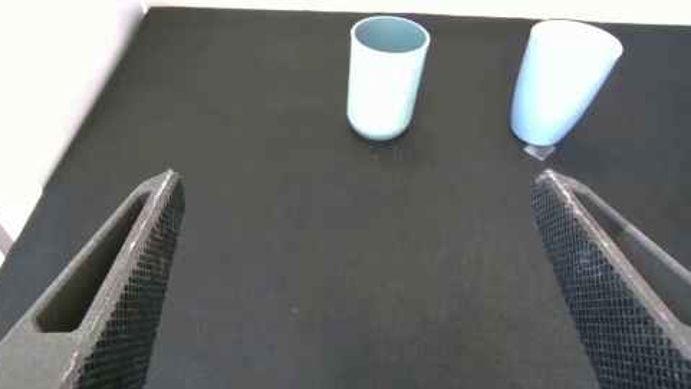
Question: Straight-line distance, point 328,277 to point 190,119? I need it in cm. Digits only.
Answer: 25.3

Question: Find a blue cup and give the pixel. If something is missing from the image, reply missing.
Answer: 565,82

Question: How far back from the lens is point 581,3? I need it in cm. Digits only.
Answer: 67.6

